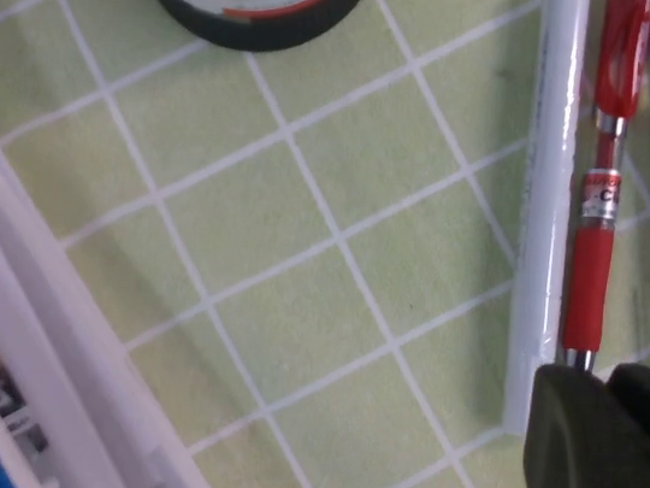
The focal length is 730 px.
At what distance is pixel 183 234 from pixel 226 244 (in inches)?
0.58

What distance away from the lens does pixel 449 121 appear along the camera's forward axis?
0.245 metres

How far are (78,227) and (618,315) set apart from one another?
17.8 centimetres

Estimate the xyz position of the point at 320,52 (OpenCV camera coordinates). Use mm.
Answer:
(-1, -64, 248)

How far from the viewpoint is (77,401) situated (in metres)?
0.208

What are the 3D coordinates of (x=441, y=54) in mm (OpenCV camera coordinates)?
(39, -63, 248)

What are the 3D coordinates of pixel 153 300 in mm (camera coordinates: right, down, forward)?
(-56, 19, 238)

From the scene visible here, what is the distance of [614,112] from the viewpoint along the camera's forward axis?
236 millimetres

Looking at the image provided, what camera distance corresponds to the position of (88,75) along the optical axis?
0.247 meters

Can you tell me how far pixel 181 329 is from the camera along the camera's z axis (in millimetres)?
237

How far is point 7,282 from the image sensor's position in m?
0.212

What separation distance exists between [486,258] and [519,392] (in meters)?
0.044

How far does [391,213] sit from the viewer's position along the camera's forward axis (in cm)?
24.1

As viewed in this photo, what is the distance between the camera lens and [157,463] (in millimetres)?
212

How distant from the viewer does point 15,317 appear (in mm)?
209

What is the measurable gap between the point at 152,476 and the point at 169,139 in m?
0.108

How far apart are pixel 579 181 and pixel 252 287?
0.368 feet

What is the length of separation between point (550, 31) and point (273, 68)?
3.54 inches
